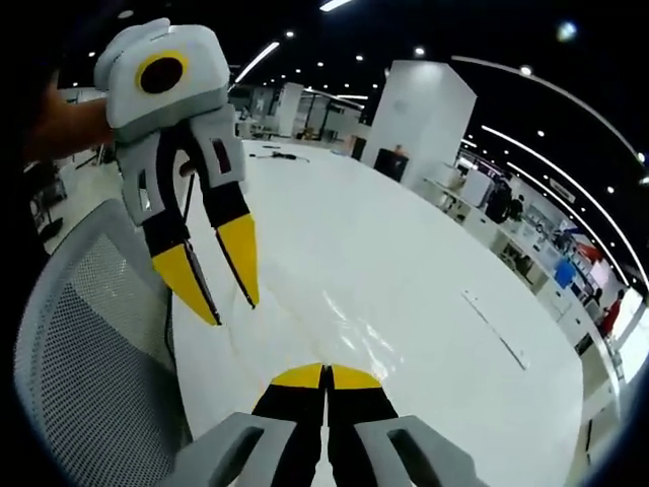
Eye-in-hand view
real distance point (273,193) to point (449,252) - 62 centimeters
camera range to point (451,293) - 45 centimeters
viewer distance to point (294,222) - 51 centimeters
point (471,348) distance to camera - 32 centimeters
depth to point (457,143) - 226 centimeters
